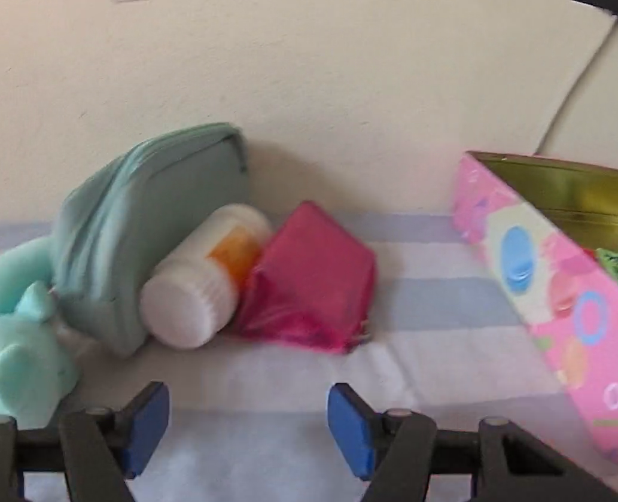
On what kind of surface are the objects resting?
A striped cloth
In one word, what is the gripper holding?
Nothing
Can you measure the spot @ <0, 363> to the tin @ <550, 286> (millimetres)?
About 287 mm apart.
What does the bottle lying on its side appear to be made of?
White plastic
